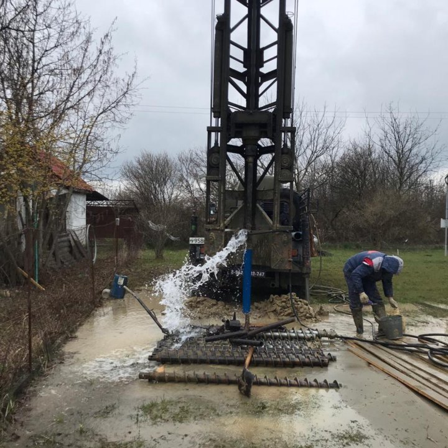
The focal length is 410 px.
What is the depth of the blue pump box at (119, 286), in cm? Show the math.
Endpoints: (120, 274), (116, 299)
Actual size ≈ 37.1 cm
Size in the image = √((120 - 116)² + (299 - 274)²) = 25 px
Distance = focal length × actual size / size in the image = 410 × 37.1 / 25 = 608.4 cm
